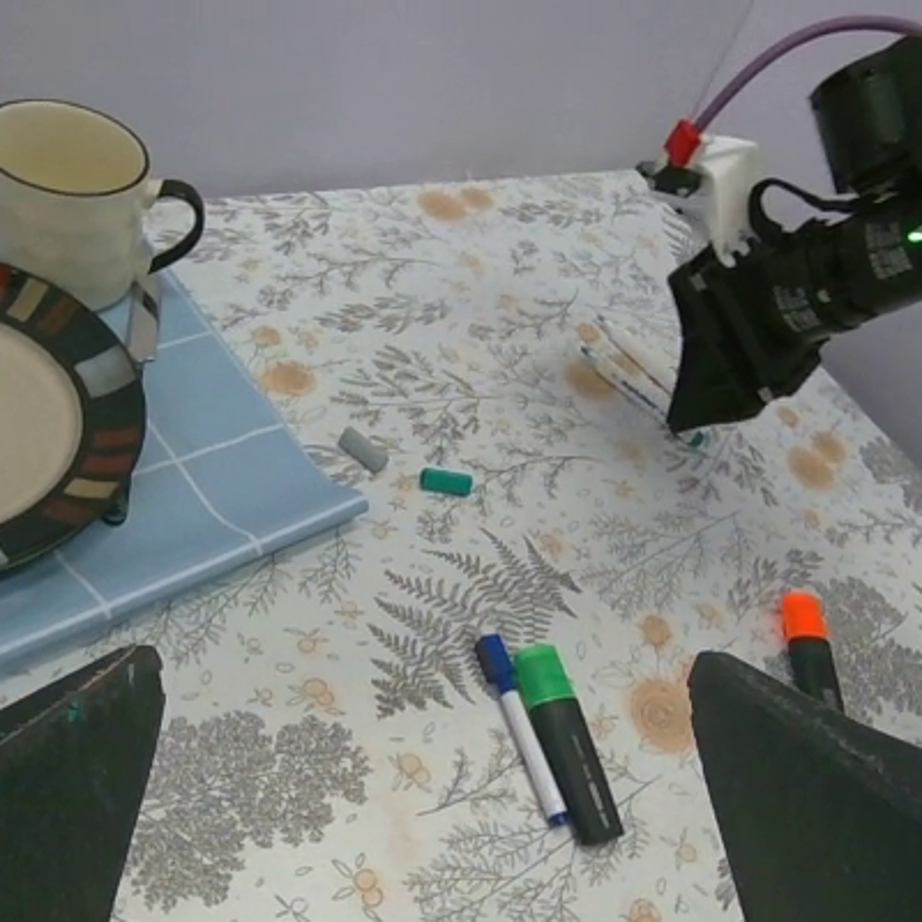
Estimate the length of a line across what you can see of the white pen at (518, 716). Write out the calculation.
True size ≈ 10.3 cm
Edge pixels: (484, 637), (564, 824)
Size in the image = √((564 - 484)² + (824 - 637)²) = 203 px
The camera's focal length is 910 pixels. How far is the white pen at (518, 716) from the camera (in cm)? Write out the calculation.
Depth = focal length · true size / size in the image = 910 · 10.3 / 203 = 46.2 cm
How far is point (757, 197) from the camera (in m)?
0.506
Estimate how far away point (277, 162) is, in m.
0.665
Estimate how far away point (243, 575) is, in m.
0.472
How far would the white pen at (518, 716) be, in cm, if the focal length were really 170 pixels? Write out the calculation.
Depth = focal length · true size / size in the image = 170 · 10.3 / 203 = 8.6 cm
